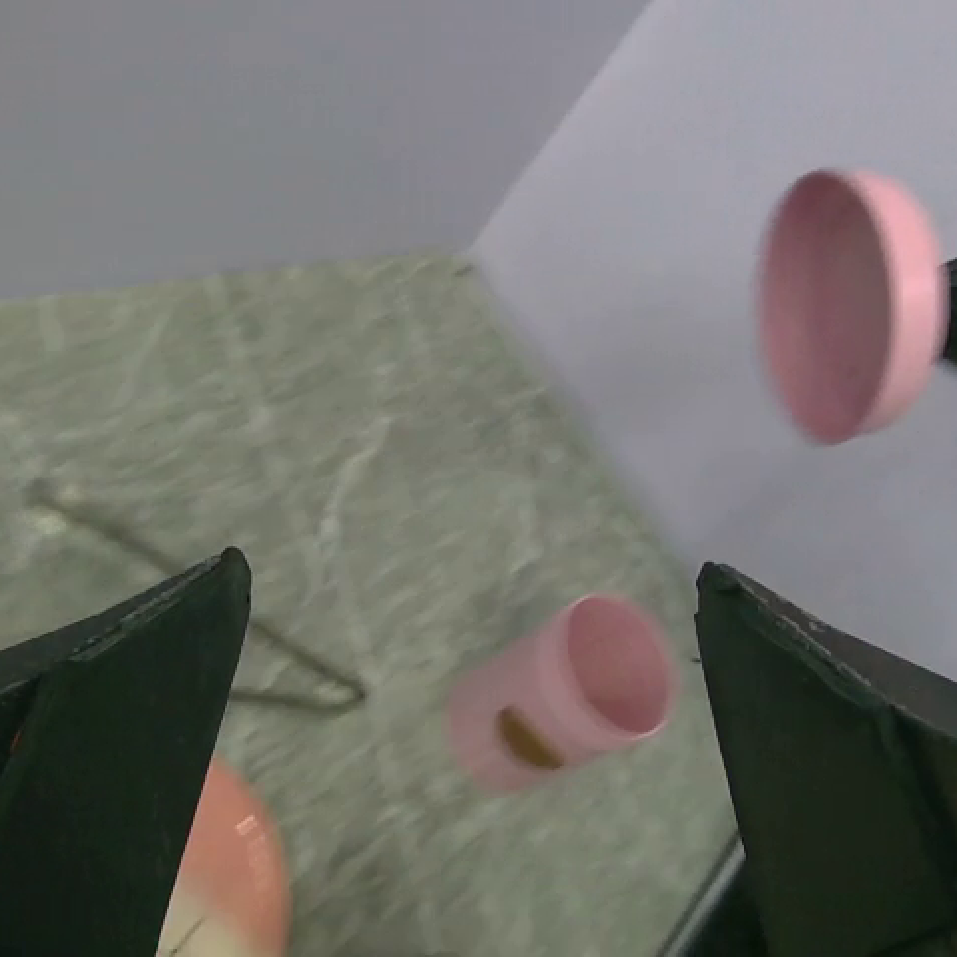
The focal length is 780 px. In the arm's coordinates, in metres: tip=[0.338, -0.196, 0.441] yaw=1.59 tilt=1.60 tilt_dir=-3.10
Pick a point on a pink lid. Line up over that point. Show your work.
Pink lid: at (852, 308)
Spot straight below the gripper: (59, 950)
Offset right in the image ≈ 0.165 m
Offset up in the image ≈ 0.188 m
Image right, in the arm's axes = (cos(yaw), sin(yaw)) = (cos(1.59), sin(1.59)) = (-0.019, 1.000)
Image up, in the arm's axes = (-sin(yaw), cos(yaw)) = (-1.000, -0.019)
Move = offset right × image right + offset up × image up = 0.165 × (-0.019, 1.000) + 0.188 × (-1.000, -0.019) = (-0.191, 0.161) m
Goal = tip + move = (0.338, -0.196) + (-0.191, 0.161) = (0.147, -0.035) m
Length of the move = √((-0.191)² + 0.161²) = 0.250 m
Lined up already (within 0.02 m)? 0.250 ≥ 0.02, so no
